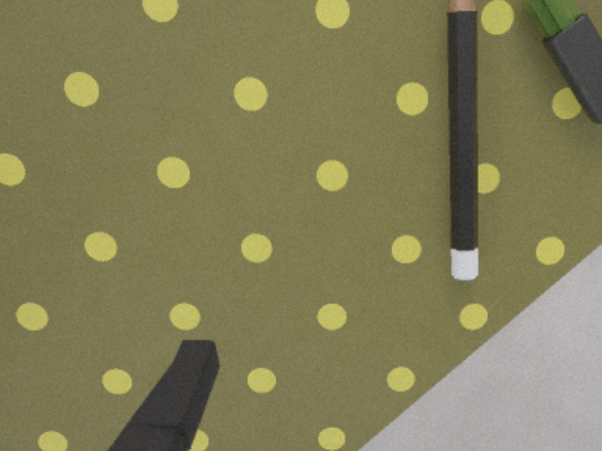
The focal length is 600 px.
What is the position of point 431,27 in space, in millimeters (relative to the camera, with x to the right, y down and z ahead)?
(43, -64, 189)

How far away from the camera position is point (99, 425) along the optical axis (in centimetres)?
24.1

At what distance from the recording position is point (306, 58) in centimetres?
19.5

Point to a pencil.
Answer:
[463,121]

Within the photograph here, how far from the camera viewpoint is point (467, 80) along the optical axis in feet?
0.603

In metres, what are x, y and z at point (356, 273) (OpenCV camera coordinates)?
(0.021, 0.017, 0.215)

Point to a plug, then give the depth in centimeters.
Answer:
(577, 50), 17.6 centimeters

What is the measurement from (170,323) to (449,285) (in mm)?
102

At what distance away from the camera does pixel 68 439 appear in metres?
0.243

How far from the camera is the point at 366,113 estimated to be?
19.8 cm

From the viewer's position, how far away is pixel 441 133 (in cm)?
19.8

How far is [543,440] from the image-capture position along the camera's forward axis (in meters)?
0.230

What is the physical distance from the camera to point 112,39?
0.654 feet
